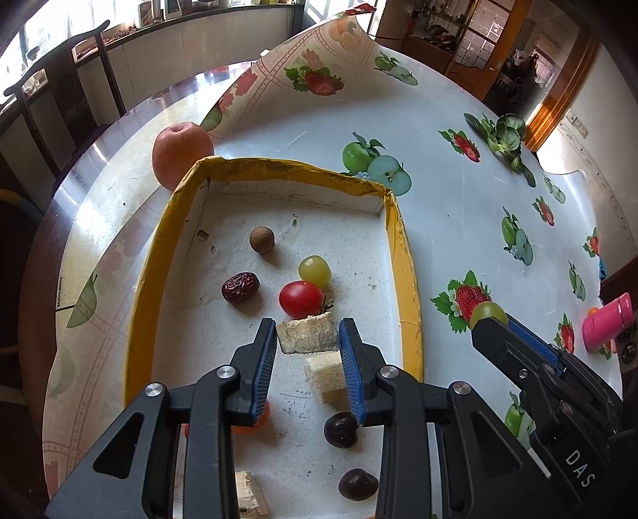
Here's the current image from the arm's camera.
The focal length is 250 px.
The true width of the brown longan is 21 millimetres.
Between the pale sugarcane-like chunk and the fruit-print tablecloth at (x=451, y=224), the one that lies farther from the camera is the fruit-print tablecloth.
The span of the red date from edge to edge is 21 millimetres.
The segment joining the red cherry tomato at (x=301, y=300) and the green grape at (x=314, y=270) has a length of 29 millimetres.
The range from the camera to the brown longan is 195 millimetres.
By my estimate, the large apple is 197 millimetres from the camera.
